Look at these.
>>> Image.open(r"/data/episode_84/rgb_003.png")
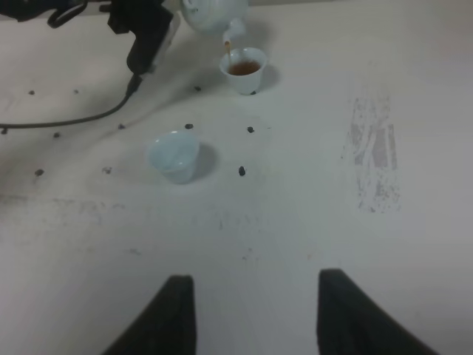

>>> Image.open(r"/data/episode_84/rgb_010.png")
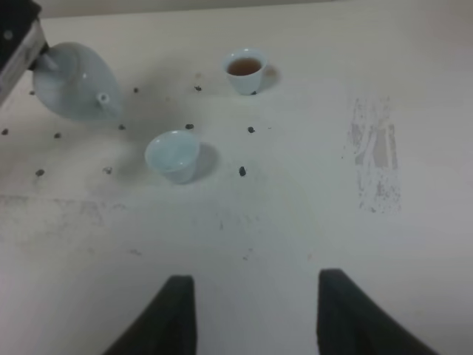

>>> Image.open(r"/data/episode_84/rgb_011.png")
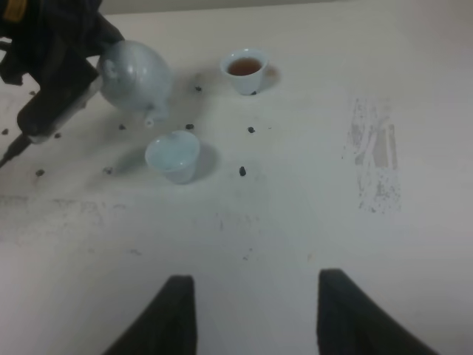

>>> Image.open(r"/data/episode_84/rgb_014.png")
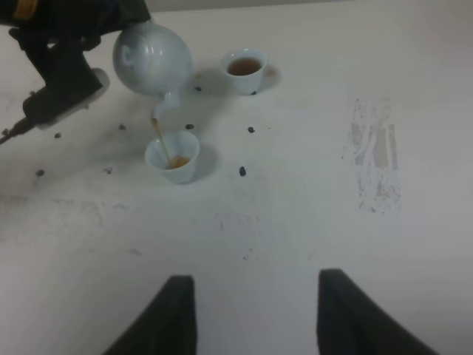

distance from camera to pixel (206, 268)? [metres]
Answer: 0.417
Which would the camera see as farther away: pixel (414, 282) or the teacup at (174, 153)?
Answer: teacup at (174, 153)
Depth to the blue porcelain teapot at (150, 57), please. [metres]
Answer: 0.399
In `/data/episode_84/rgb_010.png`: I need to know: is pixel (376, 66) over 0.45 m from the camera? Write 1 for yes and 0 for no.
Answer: 1
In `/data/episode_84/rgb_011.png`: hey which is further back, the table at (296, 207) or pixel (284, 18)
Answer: pixel (284, 18)
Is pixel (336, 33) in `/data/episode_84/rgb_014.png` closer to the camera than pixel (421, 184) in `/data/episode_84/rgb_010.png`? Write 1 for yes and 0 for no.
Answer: 0
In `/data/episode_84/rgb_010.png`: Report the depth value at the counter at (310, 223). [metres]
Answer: 0.433
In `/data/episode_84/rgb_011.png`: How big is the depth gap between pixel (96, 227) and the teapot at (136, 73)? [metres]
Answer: 0.063
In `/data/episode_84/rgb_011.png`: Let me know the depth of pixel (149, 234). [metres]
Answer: 0.454
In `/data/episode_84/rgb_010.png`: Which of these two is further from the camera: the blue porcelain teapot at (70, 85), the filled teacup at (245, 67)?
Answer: filled teacup
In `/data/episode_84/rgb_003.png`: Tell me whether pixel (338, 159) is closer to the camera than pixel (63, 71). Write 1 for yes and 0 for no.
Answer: 1
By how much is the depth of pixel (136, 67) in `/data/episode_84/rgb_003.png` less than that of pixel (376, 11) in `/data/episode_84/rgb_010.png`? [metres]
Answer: 0.161
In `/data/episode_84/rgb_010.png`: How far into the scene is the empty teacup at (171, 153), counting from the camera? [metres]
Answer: 0.489
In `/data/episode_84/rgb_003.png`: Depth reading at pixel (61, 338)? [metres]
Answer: 0.392
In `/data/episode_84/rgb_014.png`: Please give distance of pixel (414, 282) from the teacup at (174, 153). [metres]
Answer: 0.271
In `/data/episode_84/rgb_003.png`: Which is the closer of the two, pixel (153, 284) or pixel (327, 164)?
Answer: pixel (153, 284)
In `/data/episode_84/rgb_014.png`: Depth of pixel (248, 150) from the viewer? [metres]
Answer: 0.509
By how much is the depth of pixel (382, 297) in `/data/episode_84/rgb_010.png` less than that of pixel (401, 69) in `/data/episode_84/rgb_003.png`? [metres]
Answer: 0.188
